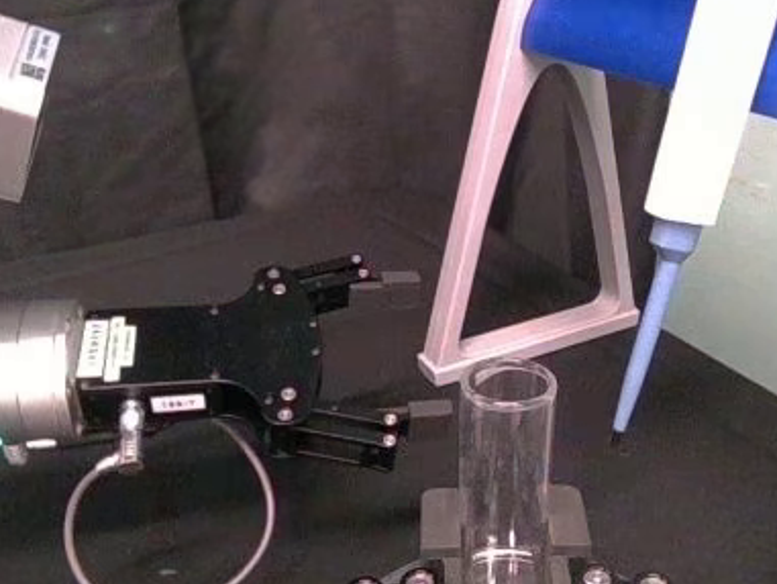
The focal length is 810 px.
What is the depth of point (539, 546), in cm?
14.6
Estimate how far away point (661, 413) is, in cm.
49.1
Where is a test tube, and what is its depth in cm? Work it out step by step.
Location: (514, 572)
Opposite edges: (463, 517), (547, 517)
Apparent span = 547 - 463 = 84 px
True span ≈ 1.5 cm
Distance from the camera = focal length · true span / apparent span = 810 · 1.5 / 84 = 14.5 cm
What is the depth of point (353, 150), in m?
0.81
